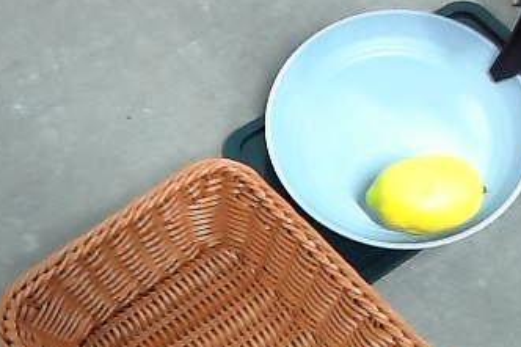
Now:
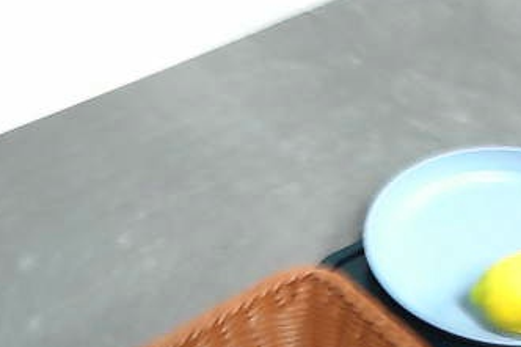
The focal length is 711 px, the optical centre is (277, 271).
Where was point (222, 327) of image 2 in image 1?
[138, 222]
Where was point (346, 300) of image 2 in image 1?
[256, 194]
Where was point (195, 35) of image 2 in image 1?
out of view
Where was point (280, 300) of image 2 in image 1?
[193, 193]
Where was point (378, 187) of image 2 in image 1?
[283, 54]
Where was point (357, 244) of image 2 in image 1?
[262, 119]
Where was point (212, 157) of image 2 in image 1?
[107, 4]
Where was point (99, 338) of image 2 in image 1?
[8, 220]
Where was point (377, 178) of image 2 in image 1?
[283, 36]
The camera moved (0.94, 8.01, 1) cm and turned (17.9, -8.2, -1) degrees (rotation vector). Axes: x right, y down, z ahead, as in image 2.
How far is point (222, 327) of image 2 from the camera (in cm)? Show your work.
In image 1: (138, 222)
Lens distortion: small
Corrected for the turn = (138, 222) rotated by (-17.9, 8.2, 1) degrees = (239, 445)
Shift in y = 445 - 327 = 118 px
Pixels from centre = 445 - 271 = 174 px
Depth = (focal length * move down - pixels from centre * move ahead) / shift = (711 * 8.01 - 174 * 1) / 118 = (5695.11 - 174) / 118 = 5521.11 / 118 = 46.8 cm
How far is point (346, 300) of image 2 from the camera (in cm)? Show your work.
In image 1: (256, 194)
Lens distortion: small
Corrected for the turn = (256, 194) rotated by (-17.9, 8.2, 1) degrees = (359, 420)
Shift in y = 420 - 300 = 120 px
Pixels from centre = 420 - 271 = 149 px
Depth = (focal length * move down - pixels from centre * move ahead) / shift = (711 * 8.01 - 149 * 1) / 120 = (5695.11 - 149) / 120 = 5546.11 / 120 = 46.2 cm
